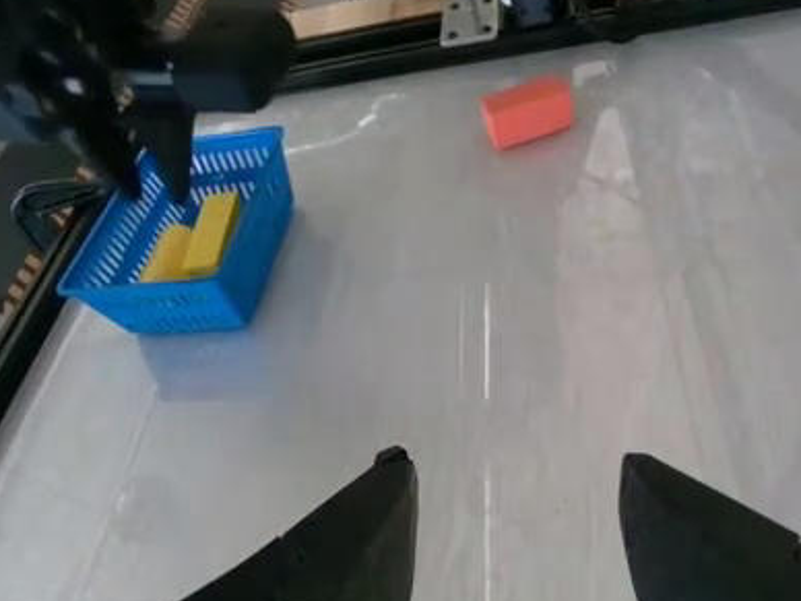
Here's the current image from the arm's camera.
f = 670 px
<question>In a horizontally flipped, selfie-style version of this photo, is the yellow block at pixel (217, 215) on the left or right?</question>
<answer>right</answer>
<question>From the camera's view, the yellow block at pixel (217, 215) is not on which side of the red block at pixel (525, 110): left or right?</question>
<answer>right</answer>
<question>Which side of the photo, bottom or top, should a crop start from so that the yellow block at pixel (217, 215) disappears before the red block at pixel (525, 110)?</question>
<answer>bottom</answer>
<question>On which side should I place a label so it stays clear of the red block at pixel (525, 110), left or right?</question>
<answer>left</answer>
